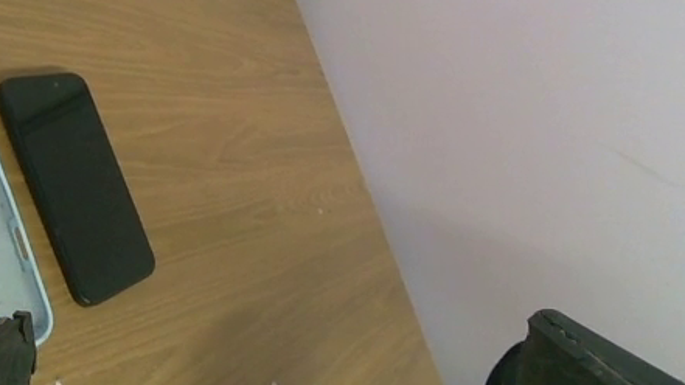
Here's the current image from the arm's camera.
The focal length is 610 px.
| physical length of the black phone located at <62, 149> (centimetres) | 14.4 |
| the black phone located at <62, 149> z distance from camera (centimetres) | 38.2 |
